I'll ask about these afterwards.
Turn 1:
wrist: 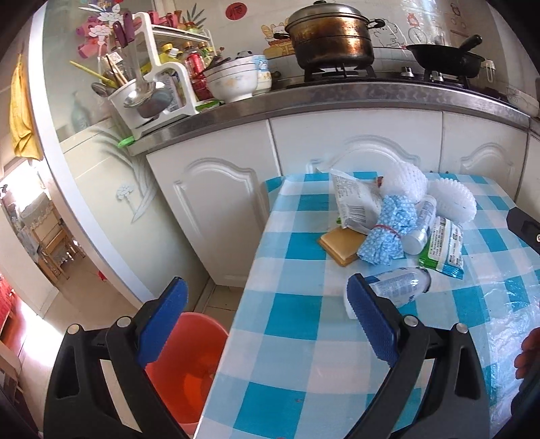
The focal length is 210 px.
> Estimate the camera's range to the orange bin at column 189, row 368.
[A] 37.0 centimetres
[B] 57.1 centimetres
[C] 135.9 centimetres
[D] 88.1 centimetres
A
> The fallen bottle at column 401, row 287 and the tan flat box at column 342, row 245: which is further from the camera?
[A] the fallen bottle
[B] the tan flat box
B
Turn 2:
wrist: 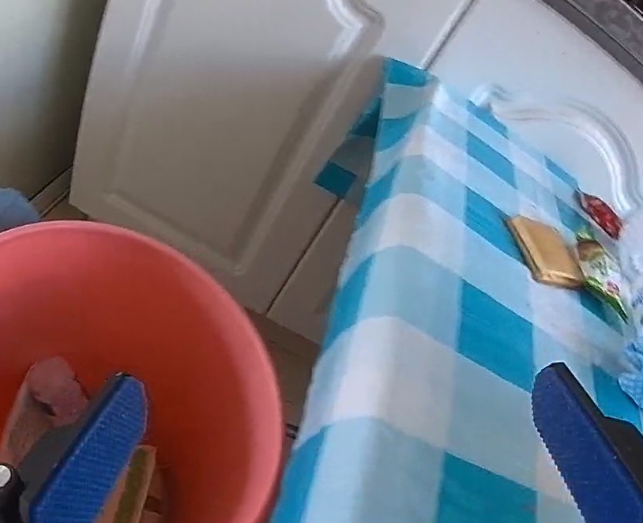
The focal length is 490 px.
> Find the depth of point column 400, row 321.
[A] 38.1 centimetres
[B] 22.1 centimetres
B
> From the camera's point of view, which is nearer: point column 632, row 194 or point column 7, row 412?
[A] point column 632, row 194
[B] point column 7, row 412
B
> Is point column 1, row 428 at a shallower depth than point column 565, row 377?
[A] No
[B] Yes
A
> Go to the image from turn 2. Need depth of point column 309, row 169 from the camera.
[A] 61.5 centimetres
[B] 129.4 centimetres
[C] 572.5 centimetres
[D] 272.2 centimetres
A
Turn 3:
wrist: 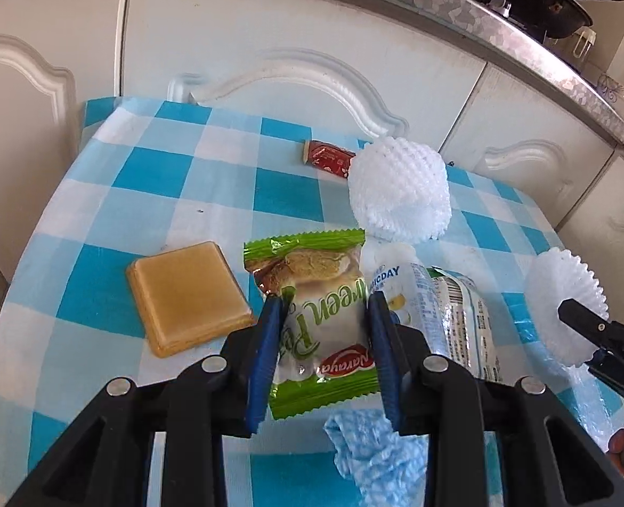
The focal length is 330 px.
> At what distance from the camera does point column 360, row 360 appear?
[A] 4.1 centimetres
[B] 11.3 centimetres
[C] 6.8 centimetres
B
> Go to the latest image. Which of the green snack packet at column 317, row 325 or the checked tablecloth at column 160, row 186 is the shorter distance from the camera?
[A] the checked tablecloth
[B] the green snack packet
B
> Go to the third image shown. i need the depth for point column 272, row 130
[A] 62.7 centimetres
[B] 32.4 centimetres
B
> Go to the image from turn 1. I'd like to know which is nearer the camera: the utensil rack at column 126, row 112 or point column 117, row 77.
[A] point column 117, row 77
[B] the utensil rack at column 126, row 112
A
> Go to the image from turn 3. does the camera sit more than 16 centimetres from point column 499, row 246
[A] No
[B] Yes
B
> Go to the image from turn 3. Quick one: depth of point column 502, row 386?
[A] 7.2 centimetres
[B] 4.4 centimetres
A
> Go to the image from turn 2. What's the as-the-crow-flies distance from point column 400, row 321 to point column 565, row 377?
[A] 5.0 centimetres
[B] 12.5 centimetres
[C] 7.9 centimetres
B
